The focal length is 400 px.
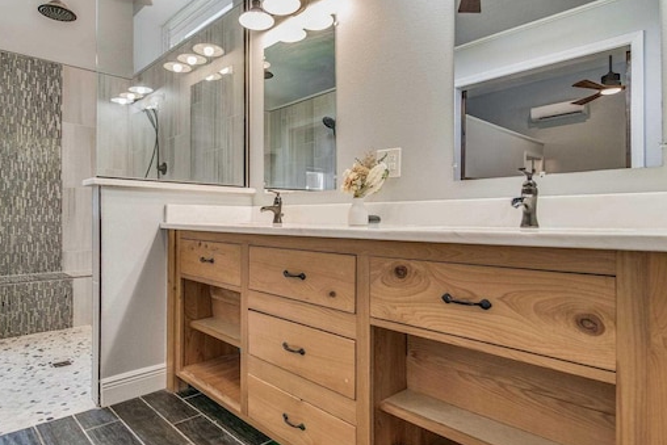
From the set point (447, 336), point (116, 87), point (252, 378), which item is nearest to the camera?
point (447, 336)

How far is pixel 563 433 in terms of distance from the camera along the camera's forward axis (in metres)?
1.09

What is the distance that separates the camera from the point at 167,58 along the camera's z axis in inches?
104

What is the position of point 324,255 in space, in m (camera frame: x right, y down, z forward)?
(-0.03, 0.10, 1.28)

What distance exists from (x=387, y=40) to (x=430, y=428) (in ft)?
4.84

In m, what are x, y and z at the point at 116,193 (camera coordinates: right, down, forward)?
(-1.08, -0.14, 1.91)

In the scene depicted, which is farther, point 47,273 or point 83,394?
point 47,273

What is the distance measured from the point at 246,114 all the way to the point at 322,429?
189 centimetres

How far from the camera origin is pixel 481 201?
4.77 feet

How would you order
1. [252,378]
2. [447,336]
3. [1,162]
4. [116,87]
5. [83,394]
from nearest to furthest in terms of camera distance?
[447,336] → [252,378] → [83,394] → [116,87] → [1,162]

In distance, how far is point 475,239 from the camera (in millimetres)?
925

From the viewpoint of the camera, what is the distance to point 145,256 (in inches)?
79.8

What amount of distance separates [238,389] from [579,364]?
1401 millimetres

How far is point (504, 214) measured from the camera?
55.1 inches

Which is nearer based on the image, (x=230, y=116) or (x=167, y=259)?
(x=167, y=259)

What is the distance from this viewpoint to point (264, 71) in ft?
7.80

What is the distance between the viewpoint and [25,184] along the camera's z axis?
10.3 feet

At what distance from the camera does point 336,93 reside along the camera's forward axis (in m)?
1.96

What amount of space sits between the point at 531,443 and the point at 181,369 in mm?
1613

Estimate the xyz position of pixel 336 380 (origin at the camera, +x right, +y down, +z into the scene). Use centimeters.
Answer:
(1, 49, 124)

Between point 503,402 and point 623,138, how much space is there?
82cm

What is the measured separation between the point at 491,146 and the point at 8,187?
3.55 meters
